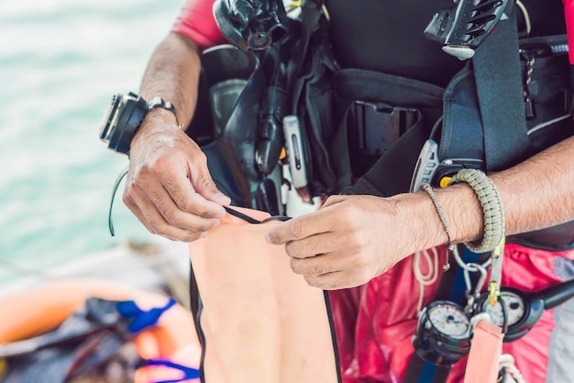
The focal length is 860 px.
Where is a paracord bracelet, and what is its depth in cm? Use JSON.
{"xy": [488, 208], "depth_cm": 72.3}
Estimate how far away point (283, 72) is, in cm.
91.6
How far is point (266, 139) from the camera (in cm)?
87.1
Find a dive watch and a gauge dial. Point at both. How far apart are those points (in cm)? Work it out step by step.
Dive watch: pixel (127, 119), depth: about 83.8 cm
Gauge dial: pixel (510, 307), depth: about 82.0 cm
Offset across the image: about 40.9 cm
Depth offset = 83.8 - 82.0 = 1.8 cm
Straight-line distance = sqrt(offset across the image^2 + depth offset^2) = sqrt(40.9^2 + 1.8^2) = 40.9 cm
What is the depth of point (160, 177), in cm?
75.6
